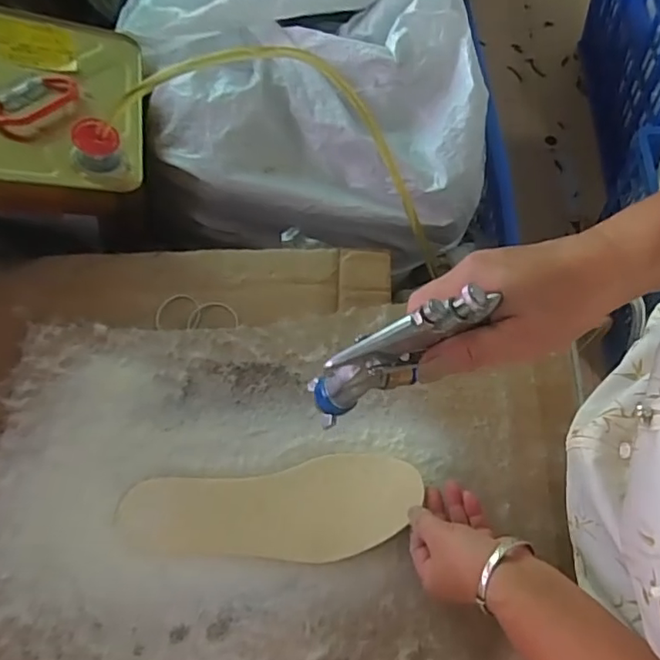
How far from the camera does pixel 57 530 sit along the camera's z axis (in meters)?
0.542

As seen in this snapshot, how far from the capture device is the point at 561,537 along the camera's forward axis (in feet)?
1.606

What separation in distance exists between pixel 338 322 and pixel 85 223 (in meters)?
0.339

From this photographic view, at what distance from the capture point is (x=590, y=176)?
145.3 cm

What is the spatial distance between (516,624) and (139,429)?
386 millimetres

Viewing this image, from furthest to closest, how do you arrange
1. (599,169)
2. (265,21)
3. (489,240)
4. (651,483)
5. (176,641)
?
(599,169) > (489,240) > (265,21) > (176,641) > (651,483)

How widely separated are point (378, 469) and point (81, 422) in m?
0.283

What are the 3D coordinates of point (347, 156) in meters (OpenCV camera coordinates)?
(0.028, -0.215, 0.700)

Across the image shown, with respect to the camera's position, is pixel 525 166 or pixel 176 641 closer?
pixel 176 641

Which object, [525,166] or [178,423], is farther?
[525,166]

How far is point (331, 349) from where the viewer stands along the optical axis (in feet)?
1.922

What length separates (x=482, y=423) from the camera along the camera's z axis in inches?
21.15

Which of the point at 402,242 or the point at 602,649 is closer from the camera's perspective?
the point at 602,649

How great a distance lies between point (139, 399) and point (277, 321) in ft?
0.496

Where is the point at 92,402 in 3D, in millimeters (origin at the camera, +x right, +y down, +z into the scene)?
(-219, 71, 587)

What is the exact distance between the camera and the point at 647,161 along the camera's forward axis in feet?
3.407

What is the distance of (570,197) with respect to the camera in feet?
4.704

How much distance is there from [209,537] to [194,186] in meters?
0.417

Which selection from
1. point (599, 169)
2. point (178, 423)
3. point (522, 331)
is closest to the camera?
point (522, 331)

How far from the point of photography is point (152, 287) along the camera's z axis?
66.1cm

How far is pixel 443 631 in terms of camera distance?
1.556 ft

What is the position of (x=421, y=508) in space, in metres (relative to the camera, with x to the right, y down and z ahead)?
(0.083, 0.159, 0.481)

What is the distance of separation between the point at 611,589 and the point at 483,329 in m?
0.241
